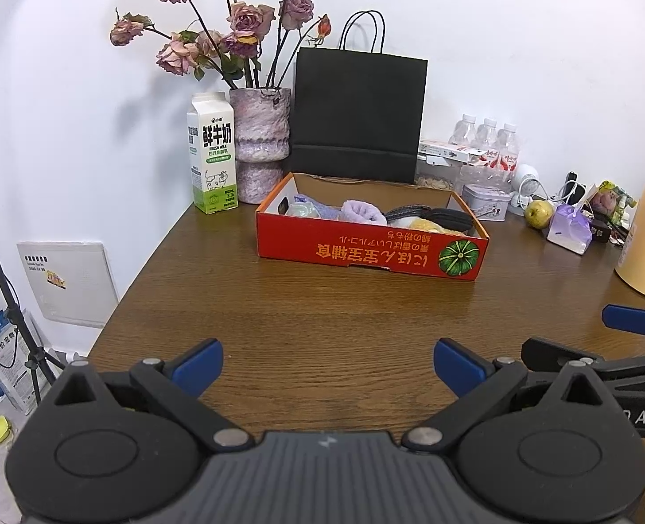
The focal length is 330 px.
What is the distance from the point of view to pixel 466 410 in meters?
0.068

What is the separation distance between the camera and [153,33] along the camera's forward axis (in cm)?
55.5

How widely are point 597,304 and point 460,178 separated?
431 millimetres

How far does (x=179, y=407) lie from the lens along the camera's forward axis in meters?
0.069

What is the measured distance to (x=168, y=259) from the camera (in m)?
0.456

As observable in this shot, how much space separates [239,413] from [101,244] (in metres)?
0.817

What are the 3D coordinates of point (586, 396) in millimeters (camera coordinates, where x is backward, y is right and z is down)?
(-67, 76, 39)

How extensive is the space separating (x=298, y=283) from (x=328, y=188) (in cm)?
27.6

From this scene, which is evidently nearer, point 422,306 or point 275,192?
point 422,306

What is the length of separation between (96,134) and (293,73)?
20.71 inches

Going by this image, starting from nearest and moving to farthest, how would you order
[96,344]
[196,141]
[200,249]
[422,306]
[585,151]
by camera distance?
[96,344] < [422,306] < [200,249] < [196,141] < [585,151]

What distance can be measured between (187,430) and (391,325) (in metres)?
0.317

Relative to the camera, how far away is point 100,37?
0.531m

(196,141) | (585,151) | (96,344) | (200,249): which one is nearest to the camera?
(96,344)

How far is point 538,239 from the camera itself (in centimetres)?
61.1

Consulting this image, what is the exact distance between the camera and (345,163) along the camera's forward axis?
0.636 meters

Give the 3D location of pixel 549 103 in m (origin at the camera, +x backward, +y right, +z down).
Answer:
(-0.664, 0.612, -0.428)

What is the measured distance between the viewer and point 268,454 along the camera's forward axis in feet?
0.179

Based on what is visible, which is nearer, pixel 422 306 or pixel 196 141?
pixel 422 306

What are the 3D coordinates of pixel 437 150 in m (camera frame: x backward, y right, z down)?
(-0.632, 0.237, -0.231)

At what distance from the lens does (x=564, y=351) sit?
13.1cm

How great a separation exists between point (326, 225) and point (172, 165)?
505 millimetres

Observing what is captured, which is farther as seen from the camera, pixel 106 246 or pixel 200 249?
pixel 106 246
